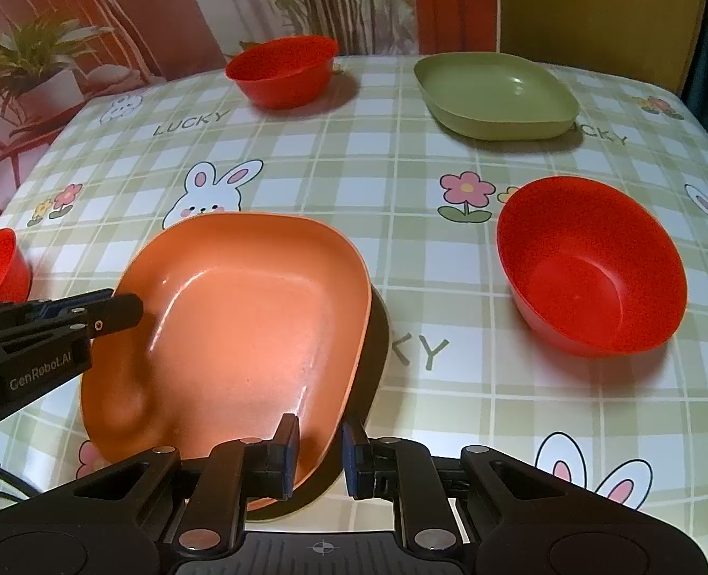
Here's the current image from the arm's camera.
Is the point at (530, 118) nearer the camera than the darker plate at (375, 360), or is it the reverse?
The darker plate at (375, 360), by the look of it.

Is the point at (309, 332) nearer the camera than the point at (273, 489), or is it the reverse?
The point at (273, 489), by the look of it.

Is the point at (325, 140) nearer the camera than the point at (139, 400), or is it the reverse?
The point at (139, 400), by the look of it.

